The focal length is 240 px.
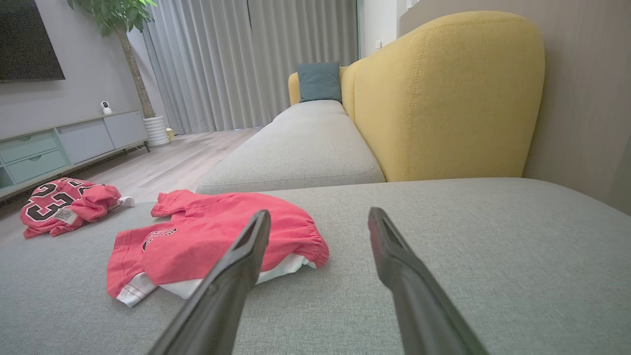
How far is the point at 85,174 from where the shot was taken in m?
2.327

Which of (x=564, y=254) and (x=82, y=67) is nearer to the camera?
(x=564, y=254)

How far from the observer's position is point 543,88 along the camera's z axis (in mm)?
520

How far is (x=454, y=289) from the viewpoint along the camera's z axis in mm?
225

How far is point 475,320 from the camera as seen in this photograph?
0.645ft

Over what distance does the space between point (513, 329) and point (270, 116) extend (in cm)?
393.9

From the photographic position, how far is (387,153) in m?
0.689

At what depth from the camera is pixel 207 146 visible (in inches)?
113.93

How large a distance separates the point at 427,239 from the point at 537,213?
0.178m

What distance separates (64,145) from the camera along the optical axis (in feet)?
6.390

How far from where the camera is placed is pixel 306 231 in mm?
261

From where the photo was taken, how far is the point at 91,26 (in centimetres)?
251.1

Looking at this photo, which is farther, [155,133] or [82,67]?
[155,133]

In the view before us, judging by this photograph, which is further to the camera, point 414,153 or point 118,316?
point 414,153

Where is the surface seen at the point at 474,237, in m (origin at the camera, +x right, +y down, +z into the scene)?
(0.190, 0.048, 0.288)

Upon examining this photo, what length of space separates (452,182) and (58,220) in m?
0.743

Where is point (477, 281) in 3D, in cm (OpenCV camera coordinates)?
(15.6, 8.2, 23.0)

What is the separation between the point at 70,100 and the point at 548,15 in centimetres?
348.1

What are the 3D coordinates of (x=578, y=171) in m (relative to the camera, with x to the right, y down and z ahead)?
(0.519, -0.051, 0.455)

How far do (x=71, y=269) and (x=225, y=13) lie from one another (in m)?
4.019

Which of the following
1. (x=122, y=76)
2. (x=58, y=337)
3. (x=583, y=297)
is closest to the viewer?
(x=583, y=297)

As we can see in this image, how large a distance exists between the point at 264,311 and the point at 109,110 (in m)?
3.539

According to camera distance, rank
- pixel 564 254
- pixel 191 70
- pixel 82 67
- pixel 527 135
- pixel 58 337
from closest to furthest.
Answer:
pixel 58 337
pixel 564 254
pixel 527 135
pixel 82 67
pixel 191 70
